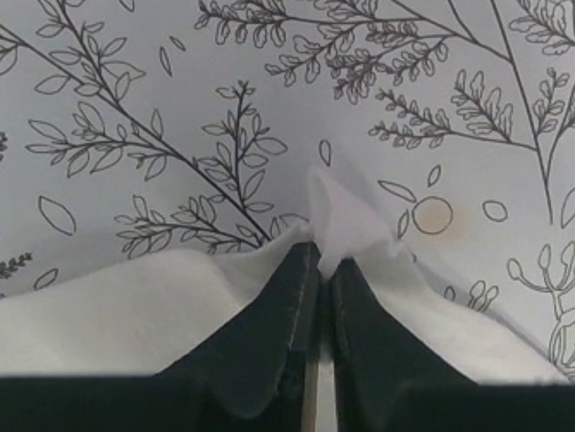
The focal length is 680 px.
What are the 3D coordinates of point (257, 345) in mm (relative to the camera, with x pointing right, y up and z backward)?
(-4, -17, -90)

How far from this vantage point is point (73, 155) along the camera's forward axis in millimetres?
144

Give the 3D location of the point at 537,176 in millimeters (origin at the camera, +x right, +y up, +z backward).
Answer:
(54, 8, -142)

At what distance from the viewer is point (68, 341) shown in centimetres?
16.2

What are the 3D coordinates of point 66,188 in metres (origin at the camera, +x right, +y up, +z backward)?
(-0.047, 0.006, -0.147)

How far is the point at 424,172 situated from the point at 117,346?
82 mm

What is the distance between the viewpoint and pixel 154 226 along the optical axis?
150mm

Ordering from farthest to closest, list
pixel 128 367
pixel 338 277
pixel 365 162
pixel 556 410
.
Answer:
pixel 128 367, pixel 365 162, pixel 338 277, pixel 556 410

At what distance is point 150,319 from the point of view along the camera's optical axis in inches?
6.26

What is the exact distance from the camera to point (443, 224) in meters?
0.147

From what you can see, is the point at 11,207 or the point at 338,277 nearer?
the point at 338,277

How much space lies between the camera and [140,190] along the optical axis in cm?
14.7

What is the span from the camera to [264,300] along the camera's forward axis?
108 millimetres

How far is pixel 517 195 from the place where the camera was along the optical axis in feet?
0.471

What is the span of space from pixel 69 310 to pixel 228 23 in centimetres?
7.6

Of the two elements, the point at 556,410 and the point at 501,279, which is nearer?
the point at 556,410

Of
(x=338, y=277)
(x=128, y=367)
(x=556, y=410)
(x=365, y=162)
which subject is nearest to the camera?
(x=556, y=410)

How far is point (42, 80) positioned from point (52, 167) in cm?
1.9

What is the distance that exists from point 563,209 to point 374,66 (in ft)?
0.174

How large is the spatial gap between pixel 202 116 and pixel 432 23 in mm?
50

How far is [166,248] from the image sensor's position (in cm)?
15.2
